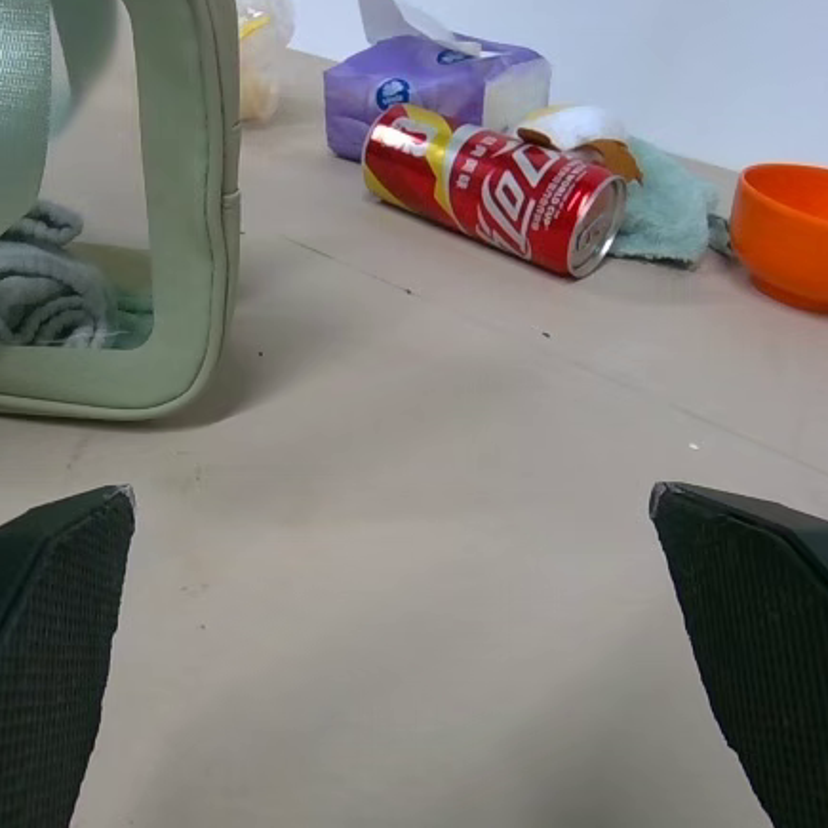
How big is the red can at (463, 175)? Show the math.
Actual span: about 14.3 cm
Edge pixels: (368, 140), (616, 233)
Span in the image = sqrt((616 - 368)^2 + (233 - 140)^2) = 265 px
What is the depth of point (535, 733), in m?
0.166
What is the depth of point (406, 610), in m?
0.199
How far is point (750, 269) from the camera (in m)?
0.383
